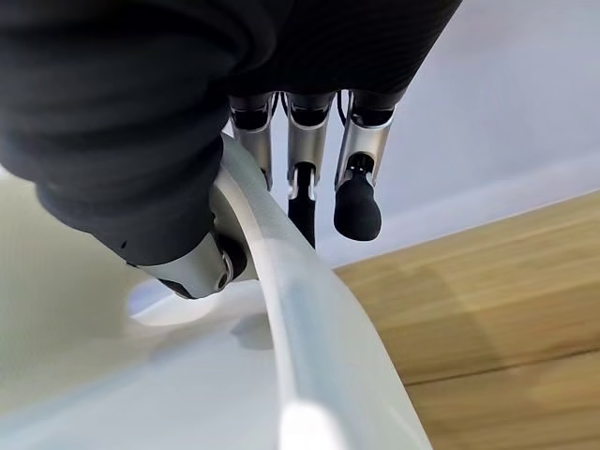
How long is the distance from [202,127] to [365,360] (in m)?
0.06

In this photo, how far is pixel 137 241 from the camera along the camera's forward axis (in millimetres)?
72

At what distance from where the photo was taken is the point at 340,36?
0.210 ft

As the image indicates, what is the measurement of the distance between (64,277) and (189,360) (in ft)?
0.30

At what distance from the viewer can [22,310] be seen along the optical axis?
173mm

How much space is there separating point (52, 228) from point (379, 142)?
184 millimetres

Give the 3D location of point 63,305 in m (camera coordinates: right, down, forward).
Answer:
(-0.137, 0.040, 0.182)

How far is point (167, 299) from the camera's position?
18.9 cm

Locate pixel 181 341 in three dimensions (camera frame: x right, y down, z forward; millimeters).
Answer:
(-65, 64, 185)

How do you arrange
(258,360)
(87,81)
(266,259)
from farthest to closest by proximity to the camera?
(258,360) → (266,259) → (87,81)

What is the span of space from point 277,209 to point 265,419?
0.11 metres

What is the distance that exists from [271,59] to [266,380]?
5.51 inches

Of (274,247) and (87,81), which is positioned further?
(274,247)

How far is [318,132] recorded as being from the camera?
133 mm

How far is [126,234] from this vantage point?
7.0 cm

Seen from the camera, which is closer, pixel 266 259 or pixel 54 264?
pixel 266 259

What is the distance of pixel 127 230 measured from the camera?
0.223ft

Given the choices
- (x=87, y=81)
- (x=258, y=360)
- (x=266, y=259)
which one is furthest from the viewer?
(x=258, y=360)

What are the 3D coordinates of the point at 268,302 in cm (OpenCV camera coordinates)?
(-0.4, 1.3, 6.1)

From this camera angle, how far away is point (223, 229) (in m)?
0.09

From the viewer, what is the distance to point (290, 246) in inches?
2.60

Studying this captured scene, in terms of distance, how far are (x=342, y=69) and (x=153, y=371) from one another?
0.18 meters
